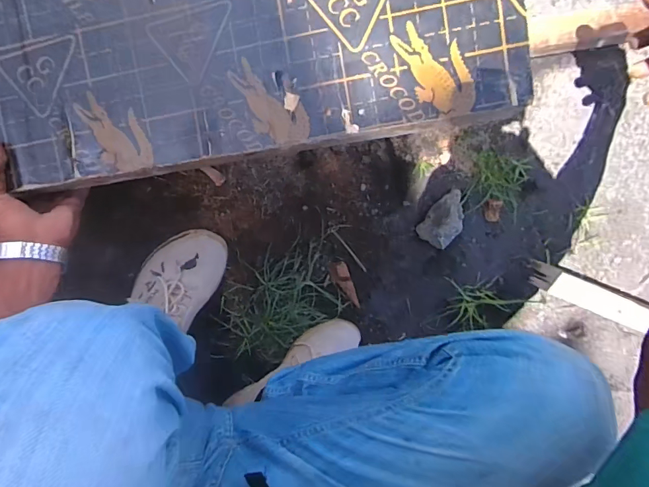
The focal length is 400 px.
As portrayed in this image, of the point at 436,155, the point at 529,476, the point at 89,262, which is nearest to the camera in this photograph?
the point at 529,476

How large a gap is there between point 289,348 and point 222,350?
12.1 cm

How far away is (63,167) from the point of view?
1.429 feet

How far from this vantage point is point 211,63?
1.387 feet

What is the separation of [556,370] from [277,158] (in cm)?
48.6

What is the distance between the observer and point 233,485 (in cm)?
41.5

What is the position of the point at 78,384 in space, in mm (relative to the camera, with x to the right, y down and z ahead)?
(-114, 65, 179)

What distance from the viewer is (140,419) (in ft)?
0.641

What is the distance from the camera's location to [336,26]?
1.374ft

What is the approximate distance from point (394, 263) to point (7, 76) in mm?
633

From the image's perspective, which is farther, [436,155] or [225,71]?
[436,155]

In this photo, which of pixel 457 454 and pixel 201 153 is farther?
pixel 201 153

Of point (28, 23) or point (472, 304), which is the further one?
point (472, 304)

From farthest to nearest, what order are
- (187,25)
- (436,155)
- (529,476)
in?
(436,155)
(187,25)
(529,476)

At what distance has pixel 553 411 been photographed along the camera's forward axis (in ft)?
1.093

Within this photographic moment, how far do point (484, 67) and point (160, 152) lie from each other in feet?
1.171

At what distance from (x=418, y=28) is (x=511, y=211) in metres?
0.419

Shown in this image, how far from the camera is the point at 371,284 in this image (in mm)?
768

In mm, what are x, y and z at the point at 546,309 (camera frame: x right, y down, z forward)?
(425, 126, 815)

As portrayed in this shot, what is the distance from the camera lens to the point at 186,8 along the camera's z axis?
41.9 cm

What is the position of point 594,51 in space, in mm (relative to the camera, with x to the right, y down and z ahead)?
(444, -317, 699)

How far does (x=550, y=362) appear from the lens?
13.86 inches

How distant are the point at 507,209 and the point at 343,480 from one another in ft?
1.747
